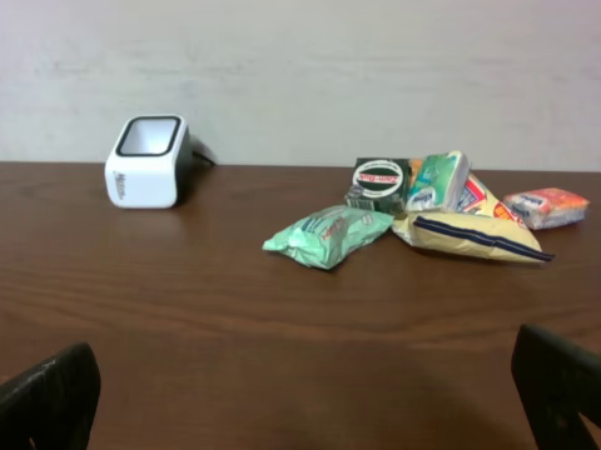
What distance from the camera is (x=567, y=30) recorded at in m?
0.49

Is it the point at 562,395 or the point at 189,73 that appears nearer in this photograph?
the point at 562,395

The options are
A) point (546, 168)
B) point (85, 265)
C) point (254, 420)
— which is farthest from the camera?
point (546, 168)

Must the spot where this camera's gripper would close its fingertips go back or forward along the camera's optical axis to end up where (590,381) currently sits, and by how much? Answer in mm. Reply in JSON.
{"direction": "back", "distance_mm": 24}

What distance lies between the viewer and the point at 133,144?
1.680 ft

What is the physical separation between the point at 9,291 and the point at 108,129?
320 millimetres

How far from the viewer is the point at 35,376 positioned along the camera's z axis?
73 mm

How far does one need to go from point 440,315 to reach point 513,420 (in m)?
0.10

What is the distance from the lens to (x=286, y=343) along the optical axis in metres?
0.32

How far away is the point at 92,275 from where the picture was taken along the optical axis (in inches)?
15.62

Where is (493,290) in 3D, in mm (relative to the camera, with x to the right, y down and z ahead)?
(174, 59, 368)

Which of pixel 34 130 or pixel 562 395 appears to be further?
pixel 34 130

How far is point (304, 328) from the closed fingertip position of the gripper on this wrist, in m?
0.24

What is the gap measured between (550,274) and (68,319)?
0.44 m

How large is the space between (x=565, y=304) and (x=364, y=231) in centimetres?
18.9

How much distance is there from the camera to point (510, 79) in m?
0.53

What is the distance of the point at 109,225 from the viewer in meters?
0.48

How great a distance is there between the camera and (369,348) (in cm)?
31.3

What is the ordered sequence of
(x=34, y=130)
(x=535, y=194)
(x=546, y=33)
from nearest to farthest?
(x=535, y=194) → (x=546, y=33) → (x=34, y=130)

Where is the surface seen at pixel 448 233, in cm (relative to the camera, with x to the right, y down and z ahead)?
(13.3, 0.7, 36.6)

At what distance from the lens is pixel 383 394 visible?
0.28 meters

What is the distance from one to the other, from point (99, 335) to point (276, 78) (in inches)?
15.40

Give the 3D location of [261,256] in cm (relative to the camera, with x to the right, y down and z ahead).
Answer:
(-4.1, 3.3, 41.9)

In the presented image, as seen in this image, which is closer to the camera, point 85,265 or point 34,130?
point 85,265

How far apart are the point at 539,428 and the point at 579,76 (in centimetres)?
58.0

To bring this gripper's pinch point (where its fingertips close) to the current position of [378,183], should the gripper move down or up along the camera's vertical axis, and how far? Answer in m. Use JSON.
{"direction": "up", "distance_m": 0.080}

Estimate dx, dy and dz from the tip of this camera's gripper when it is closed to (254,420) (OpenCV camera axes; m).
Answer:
(-0.029, 0.093, 0.169)
